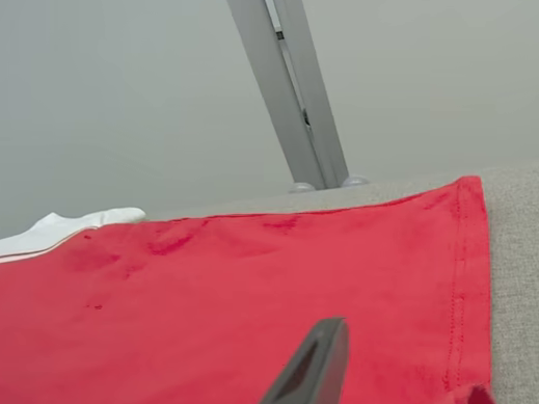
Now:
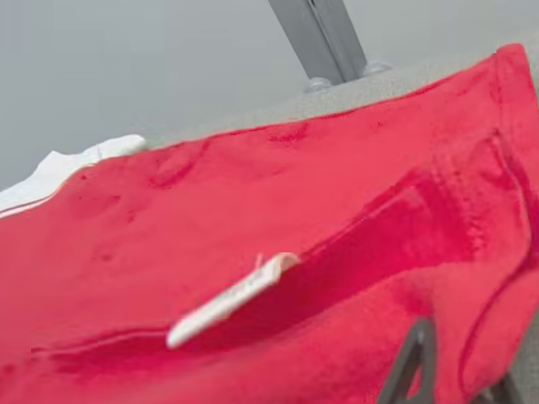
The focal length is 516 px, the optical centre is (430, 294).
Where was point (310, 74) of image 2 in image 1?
[296, 178]
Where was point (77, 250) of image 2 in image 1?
[70, 297]
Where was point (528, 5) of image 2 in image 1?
[490, 147]
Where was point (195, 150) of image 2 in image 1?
[194, 225]
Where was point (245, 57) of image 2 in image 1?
[239, 157]
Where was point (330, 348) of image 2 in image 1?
hidden
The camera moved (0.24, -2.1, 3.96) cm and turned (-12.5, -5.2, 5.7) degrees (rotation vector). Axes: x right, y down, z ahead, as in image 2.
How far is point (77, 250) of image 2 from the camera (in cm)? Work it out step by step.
In image 1: (70, 297)
Lens distortion: too large to triangulate
Depth by eye ≈ 26.3 cm
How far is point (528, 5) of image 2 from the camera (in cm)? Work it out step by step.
In image 1: (490, 147)
Lens distortion: small
Corrected for the turn = (490, 147) rotated by (12.5, 5.2, -5.7) degrees = (524, 3)
Parallax in x = 524 − 528 = -4 px, too small to triangulate
Depth by eye ≈ 54.7 cm
